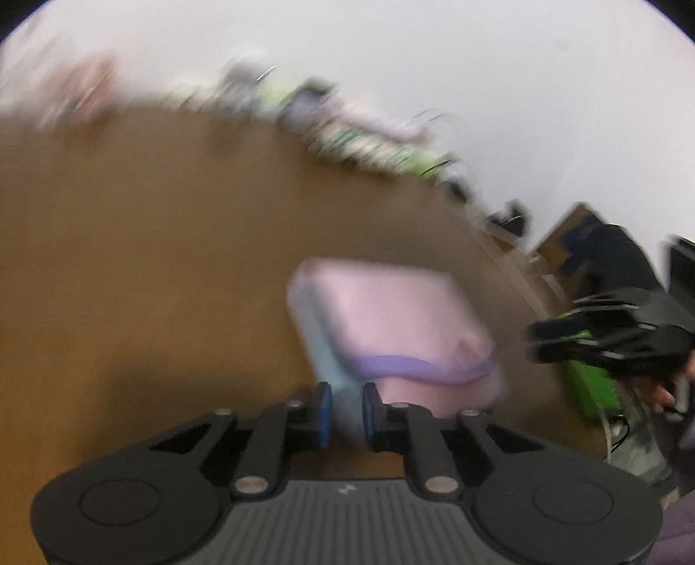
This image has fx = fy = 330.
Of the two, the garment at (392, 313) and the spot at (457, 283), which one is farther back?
The spot at (457, 283).

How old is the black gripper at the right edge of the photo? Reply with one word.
Unknown

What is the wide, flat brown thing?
A table top

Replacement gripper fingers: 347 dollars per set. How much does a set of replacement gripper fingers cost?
A set costs 347 dollars.

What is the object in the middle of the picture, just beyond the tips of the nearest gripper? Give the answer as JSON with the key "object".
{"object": "folded cloth"}

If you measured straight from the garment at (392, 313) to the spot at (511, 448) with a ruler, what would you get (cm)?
14.1 centimetres.

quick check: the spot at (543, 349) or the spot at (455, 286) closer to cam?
The spot at (543, 349).

